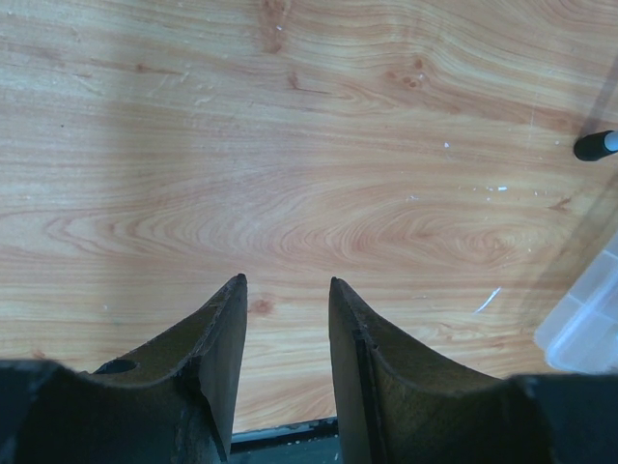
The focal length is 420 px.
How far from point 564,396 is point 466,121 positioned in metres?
0.271

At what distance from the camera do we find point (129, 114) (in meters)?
0.196

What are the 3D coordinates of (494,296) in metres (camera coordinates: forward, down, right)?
(0.370, 0.056, 0.162)

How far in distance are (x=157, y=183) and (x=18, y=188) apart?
0.063 metres

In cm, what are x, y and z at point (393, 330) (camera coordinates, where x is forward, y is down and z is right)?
(9.7, 2.3, 1.9)

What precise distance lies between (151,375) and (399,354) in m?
0.046

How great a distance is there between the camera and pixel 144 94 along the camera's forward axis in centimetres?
19.4

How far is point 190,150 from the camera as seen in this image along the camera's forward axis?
21.4 centimetres

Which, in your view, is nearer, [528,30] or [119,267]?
[119,267]

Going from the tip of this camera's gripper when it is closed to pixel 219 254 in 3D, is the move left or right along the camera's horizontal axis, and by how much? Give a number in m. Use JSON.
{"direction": "left", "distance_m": 0.045}

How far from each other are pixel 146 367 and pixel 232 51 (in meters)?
0.174

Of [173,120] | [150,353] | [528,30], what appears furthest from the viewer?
[528,30]

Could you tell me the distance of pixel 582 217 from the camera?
1.221 feet

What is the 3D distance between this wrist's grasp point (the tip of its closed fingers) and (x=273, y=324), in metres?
0.144

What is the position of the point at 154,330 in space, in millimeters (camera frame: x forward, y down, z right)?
(250, 60, -94)

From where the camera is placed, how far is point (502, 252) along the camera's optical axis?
34.9 cm

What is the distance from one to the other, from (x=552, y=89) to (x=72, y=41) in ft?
0.973

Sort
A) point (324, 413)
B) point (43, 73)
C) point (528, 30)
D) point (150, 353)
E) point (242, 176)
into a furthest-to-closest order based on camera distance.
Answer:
point (324, 413)
point (528, 30)
point (242, 176)
point (43, 73)
point (150, 353)

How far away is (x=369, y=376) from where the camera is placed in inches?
2.97

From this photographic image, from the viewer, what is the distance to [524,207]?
0.336 metres

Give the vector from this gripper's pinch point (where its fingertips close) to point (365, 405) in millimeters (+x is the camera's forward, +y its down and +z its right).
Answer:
(-72, 13, 19)

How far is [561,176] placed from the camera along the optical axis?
338 mm

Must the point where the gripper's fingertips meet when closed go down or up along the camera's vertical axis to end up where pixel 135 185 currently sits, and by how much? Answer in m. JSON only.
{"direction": "up", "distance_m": 0.043}

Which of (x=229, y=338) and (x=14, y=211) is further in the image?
(x=14, y=211)

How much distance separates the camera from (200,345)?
0.084 meters

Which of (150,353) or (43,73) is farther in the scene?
(43,73)

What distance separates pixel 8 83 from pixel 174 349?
161 mm
